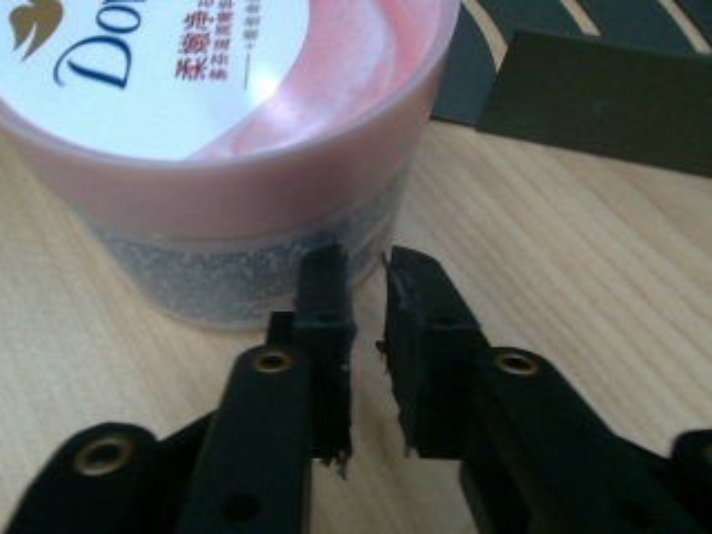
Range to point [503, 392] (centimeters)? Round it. 7
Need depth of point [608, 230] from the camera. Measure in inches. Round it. 6
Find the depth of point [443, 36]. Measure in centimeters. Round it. 9
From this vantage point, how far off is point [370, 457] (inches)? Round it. 5
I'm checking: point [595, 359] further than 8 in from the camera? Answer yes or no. No.
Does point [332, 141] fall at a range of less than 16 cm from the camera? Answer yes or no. Yes.
